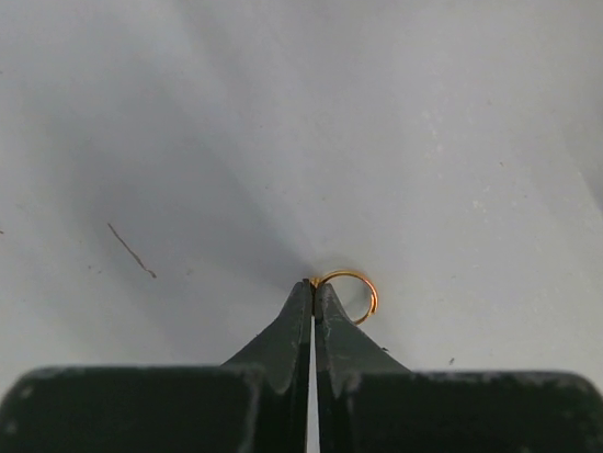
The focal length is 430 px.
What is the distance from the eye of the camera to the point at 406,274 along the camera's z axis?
5.68 inches

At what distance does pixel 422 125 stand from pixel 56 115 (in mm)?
120

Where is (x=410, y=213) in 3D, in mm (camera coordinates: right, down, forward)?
(35, -4, 138)

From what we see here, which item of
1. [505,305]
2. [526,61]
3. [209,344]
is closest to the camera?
[526,61]

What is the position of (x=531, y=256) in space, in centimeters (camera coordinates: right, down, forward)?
(7.5, 1.0, 13.6)

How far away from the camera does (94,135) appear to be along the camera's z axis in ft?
0.48

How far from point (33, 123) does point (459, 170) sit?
14.2 cm

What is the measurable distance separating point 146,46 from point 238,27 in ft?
0.10

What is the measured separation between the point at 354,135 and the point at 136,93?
71mm

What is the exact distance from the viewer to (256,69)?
0.432ft

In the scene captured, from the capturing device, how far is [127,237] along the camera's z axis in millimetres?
156

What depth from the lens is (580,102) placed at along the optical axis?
0.12m

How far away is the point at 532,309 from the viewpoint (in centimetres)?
14.1

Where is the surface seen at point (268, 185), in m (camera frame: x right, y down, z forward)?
(-0.011, -0.013, 0.142)

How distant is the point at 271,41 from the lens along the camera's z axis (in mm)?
129

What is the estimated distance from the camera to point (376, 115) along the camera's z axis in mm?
130

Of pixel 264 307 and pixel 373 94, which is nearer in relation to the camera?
pixel 373 94

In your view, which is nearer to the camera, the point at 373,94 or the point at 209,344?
the point at 373,94

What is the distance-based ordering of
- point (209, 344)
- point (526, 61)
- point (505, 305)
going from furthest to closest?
point (209, 344) → point (505, 305) → point (526, 61)

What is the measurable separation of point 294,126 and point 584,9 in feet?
0.28

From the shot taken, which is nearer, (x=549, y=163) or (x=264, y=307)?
(x=549, y=163)

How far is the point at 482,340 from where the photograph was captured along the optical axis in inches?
5.80

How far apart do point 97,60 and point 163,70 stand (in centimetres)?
2.2
